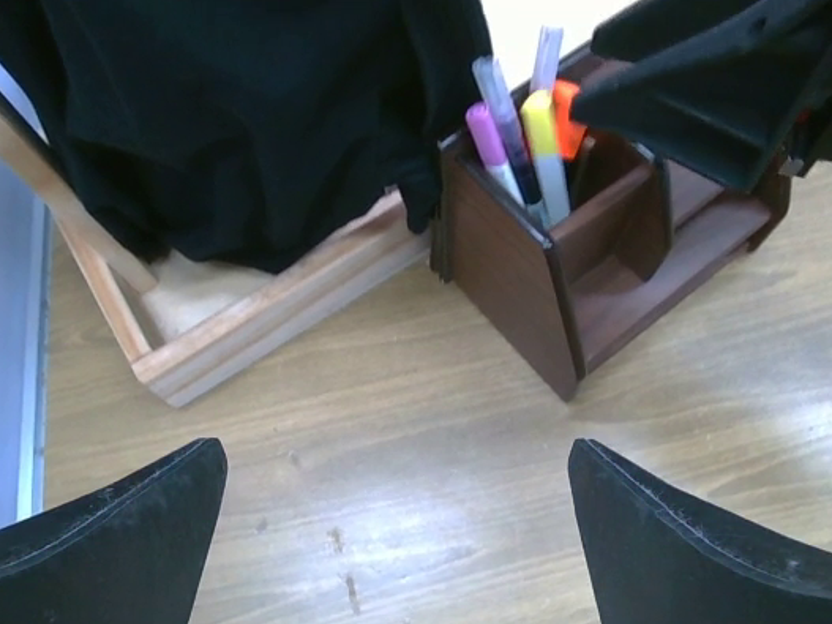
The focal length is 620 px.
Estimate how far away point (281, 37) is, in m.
0.25
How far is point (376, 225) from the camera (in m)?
0.41
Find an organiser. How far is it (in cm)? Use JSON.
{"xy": [537, 288], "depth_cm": 33.5}
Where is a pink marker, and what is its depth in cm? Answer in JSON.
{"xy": [477, 116], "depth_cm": 29.6}
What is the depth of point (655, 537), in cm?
9.7
